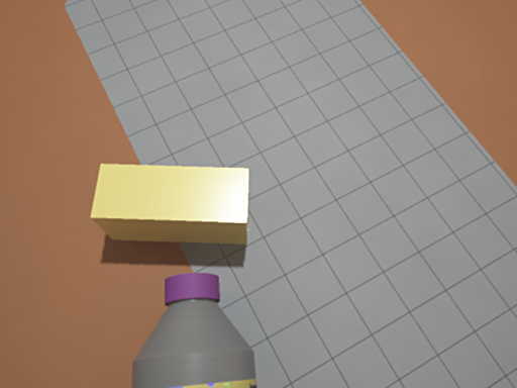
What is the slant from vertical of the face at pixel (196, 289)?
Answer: 75°
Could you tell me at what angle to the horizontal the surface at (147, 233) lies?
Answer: 90°
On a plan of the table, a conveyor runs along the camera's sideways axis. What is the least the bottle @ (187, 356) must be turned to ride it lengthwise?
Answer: 85°
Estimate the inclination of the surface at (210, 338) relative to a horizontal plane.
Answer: 41°
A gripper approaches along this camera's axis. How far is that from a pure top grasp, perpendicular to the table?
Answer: 23°
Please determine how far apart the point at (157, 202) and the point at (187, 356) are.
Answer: 8.9 cm
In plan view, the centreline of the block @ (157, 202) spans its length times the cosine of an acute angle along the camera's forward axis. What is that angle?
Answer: 89°
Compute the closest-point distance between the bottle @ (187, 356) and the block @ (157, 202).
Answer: 2.9 cm
